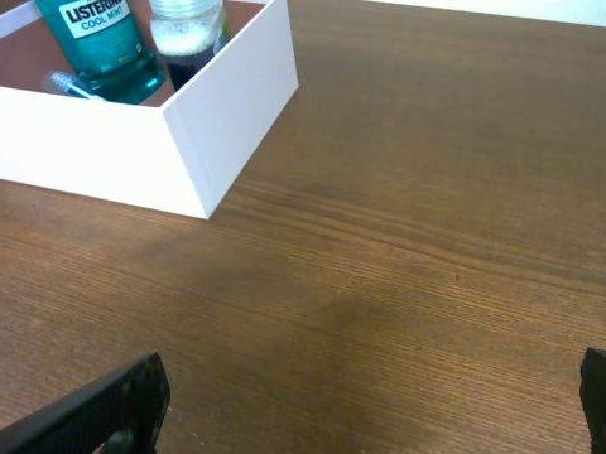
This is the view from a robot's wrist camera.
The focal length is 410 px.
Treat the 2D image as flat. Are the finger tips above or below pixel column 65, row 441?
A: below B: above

B

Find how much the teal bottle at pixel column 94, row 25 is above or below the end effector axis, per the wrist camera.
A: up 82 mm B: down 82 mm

A

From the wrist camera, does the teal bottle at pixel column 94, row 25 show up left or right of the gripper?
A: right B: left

B

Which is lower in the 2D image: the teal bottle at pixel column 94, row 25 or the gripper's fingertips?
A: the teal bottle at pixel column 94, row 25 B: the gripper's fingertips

B

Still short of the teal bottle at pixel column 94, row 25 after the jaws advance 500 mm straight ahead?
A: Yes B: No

B

